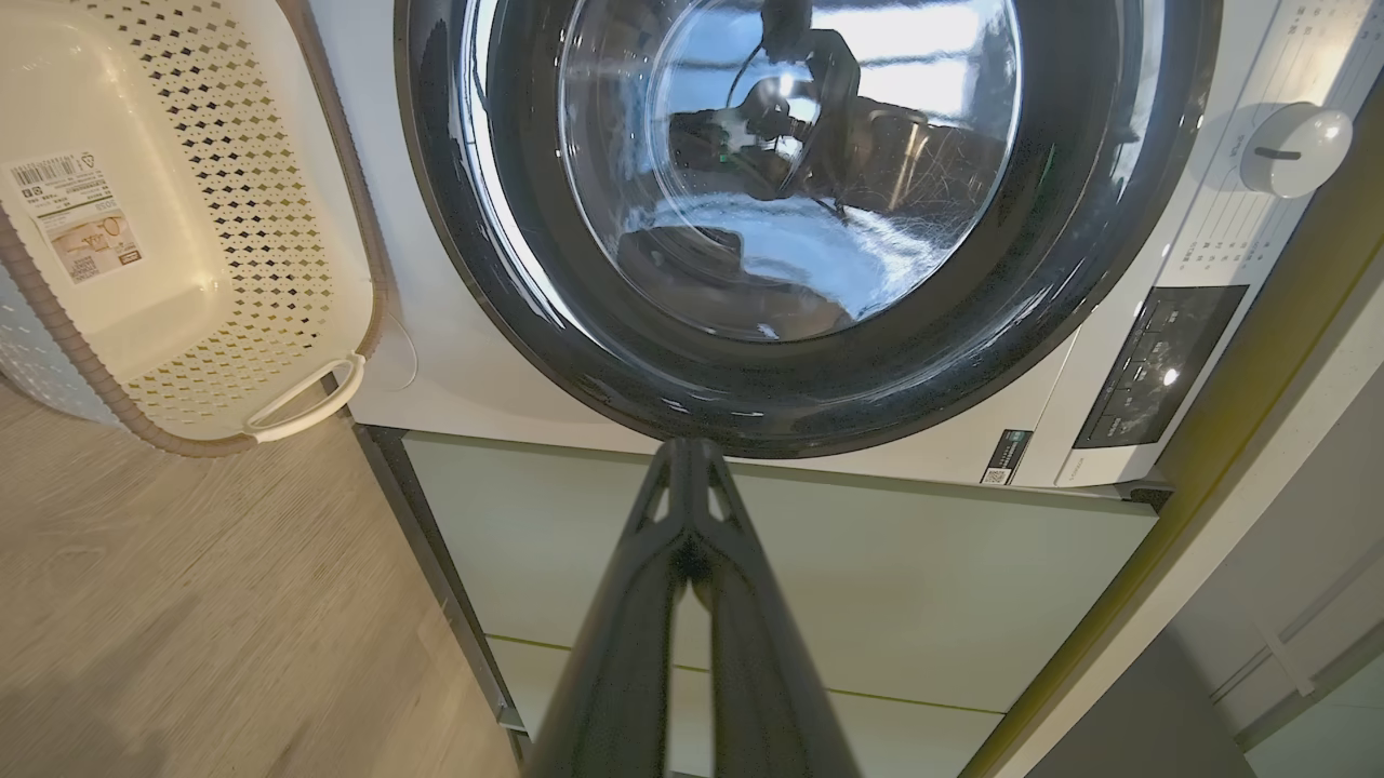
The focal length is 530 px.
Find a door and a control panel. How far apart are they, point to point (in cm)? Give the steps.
Door: pixel (454, 216), depth ≈ 37.2 cm
Control panel: pixel (1157, 369), depth ≈ 39.6 cm
Offset across the image ≈ 54.1 cm
Depth offset = 39.6 − 37.2 = 2.4 cm
Distance = √(offset across the image² + depth offset²) = √(54.1² + 2.4²) = 54.2 cm
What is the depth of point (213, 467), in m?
0.45
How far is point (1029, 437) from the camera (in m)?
0.44
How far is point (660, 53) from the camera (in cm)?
34.8
